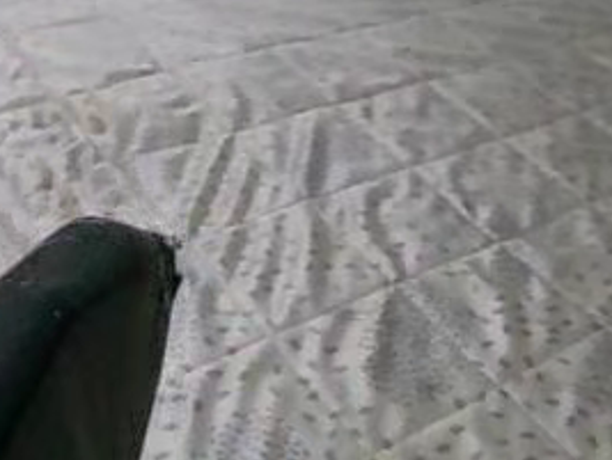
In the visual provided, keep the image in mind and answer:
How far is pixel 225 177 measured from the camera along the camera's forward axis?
2.121ft

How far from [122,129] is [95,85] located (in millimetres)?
57

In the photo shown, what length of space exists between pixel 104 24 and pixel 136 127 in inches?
5.68

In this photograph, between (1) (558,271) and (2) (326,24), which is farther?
(2) (326,24)

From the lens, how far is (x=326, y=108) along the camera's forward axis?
718 millimetres

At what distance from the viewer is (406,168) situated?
0.674 metres

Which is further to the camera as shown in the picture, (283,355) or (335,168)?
(335,168)

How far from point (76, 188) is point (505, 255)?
11.23 inches

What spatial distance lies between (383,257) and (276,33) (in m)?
0.278

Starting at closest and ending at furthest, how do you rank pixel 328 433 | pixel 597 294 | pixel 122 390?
pixel 122 390 < pixel 328 433 < pixel 597 294

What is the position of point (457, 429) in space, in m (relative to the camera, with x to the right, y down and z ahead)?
(0.083, 0.109, 0.506)

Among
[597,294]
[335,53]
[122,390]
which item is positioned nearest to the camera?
[122,390]

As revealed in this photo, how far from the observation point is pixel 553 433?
1.667 feet

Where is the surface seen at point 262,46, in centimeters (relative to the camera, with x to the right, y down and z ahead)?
(-3.4, -15.2, 77.6)

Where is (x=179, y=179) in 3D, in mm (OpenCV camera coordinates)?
(-83, -34, 641)

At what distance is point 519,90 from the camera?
0.765 meters

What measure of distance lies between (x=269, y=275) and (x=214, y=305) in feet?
0.135

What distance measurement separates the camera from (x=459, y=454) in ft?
1.619

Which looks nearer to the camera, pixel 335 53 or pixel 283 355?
pixel 283 355

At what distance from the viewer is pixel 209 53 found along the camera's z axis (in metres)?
0.760

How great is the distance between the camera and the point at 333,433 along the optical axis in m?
0.497

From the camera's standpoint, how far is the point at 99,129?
0.677 metres

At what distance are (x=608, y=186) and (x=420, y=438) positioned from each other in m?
0.285
